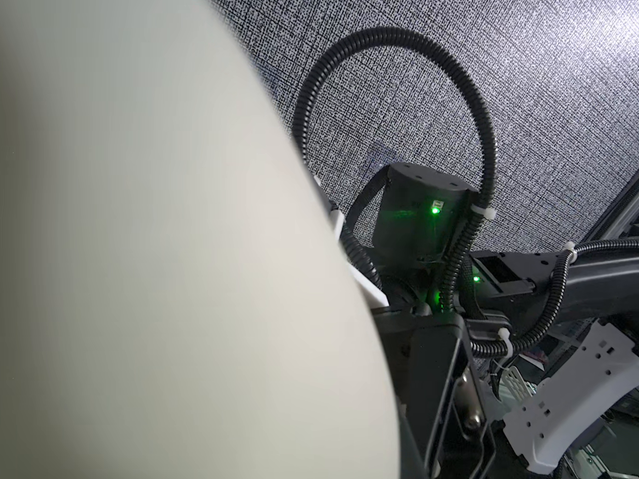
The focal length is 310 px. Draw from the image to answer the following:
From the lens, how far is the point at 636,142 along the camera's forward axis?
0.521m

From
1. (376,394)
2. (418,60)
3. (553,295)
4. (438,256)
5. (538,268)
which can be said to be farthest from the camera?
(418,60)

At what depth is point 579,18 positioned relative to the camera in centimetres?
43.1

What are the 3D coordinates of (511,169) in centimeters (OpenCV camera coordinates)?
(36.3, -12.3, 52.7)

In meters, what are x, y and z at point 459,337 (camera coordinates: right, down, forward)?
(0.059, 0.039, 0.121)

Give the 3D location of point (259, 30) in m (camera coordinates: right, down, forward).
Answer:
(-0.078, -0.270, 0.441)

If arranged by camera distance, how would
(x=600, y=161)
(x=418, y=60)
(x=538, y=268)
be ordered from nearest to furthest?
(x=538, y=268) → (x=418, y=60) → (x=600, y=161)

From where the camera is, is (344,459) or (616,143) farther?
(616,143)

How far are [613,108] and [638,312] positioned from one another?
1.379 ft

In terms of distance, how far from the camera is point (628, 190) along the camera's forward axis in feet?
1.852

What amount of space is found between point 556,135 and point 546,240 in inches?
8.41

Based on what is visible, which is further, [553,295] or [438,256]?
[553,295]

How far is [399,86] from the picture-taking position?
468mm

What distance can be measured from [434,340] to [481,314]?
0.114 metres

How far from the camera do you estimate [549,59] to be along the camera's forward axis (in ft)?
1.486

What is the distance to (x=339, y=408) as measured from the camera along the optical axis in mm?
47

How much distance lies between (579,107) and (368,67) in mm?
395

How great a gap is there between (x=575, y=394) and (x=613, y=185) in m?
0.477

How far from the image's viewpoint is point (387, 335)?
0.142 m

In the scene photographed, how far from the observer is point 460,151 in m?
0.511

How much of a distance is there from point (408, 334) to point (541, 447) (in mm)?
380

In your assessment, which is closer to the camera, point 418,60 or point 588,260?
point 588,260

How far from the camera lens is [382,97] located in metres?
0.474
